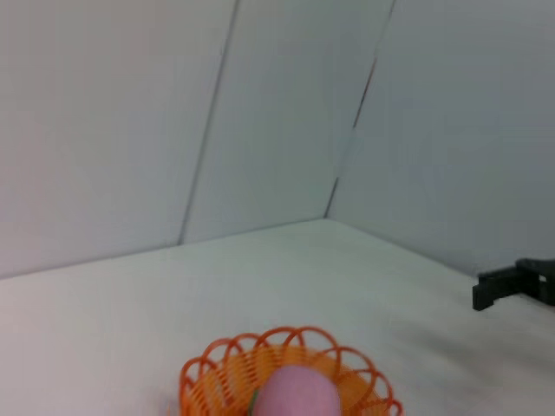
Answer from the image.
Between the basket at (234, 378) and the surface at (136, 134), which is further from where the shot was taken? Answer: the surface at (136, 134)
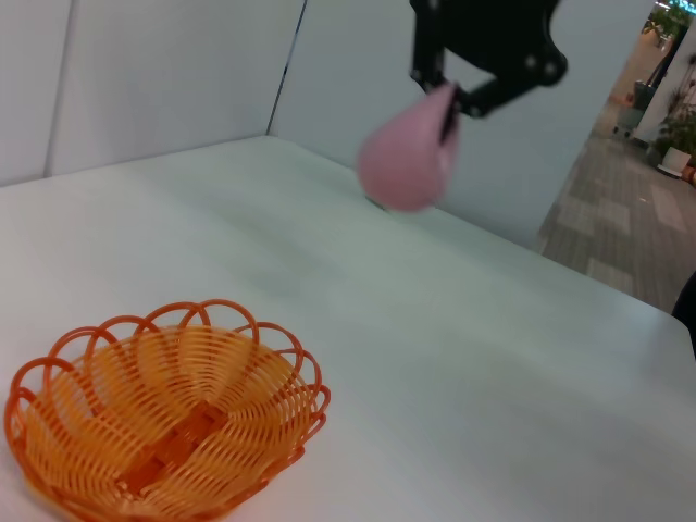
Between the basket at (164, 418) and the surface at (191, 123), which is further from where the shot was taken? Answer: the surface at (191, 123)
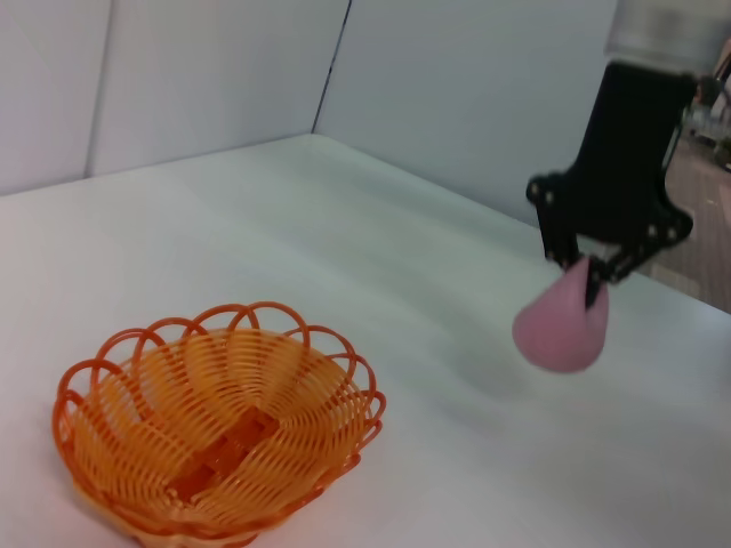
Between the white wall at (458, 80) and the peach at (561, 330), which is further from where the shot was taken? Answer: the white wall
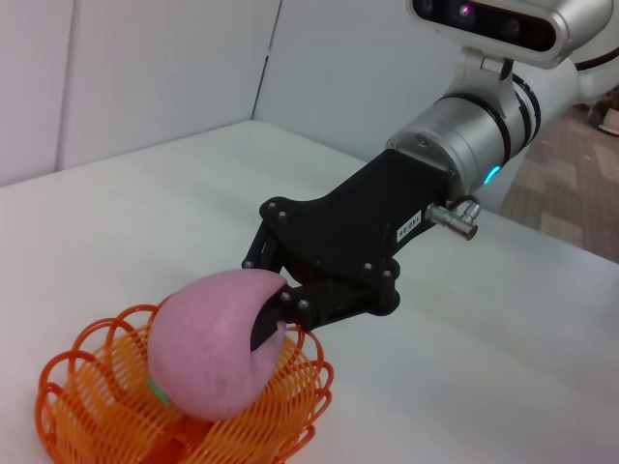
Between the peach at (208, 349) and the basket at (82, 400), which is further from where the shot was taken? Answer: the basket
